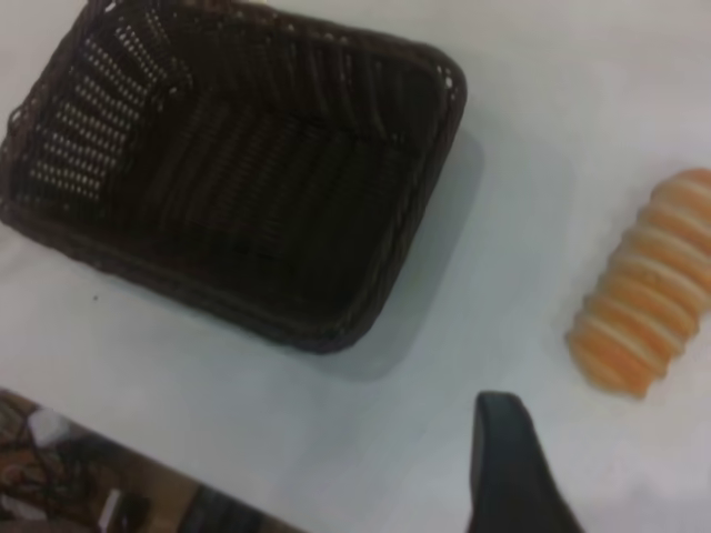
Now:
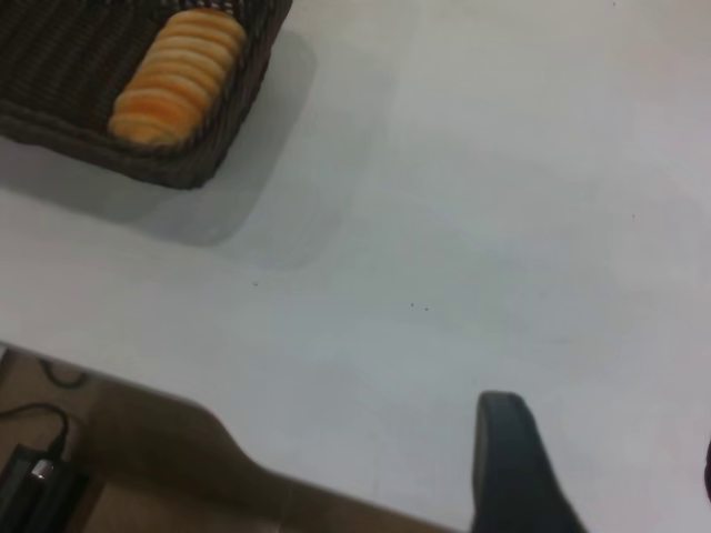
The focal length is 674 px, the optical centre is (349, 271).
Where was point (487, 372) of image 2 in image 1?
out of view
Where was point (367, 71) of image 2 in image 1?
[542, 172]
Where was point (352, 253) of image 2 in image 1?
[525, 398]
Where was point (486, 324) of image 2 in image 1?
[682, 496]
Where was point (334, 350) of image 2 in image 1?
hidden
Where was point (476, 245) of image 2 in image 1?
[672, 395]
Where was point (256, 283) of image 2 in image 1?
[421, 428]
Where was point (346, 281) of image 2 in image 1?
hidden
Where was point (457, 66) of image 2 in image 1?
[652, 160]
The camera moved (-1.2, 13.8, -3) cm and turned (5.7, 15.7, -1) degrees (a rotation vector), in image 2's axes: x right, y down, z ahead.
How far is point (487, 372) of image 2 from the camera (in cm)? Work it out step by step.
Same point in image 1: out of view, so can't triangulate
Depth by eye: about 43.1 cm
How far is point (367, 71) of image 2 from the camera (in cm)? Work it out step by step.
Same point in image 1: (542, 172)
Lens distortion: small
With the camera's turn undone = (542, 172) rotated by (-5.7, -15.7, 1) degrees = (352, 244)
Disparity in y = 244 - 71 = 173 px
Pixels from centre = 244 - 271 = -27 px
Depth = (focal length * move down - pixels from centre * move ahead) / disparity = (674 * 13.8 - (-27) * (-3)) / 173 = (9301.2 - 81) / 173 = 9220.2 / 173 = 53.3 cm
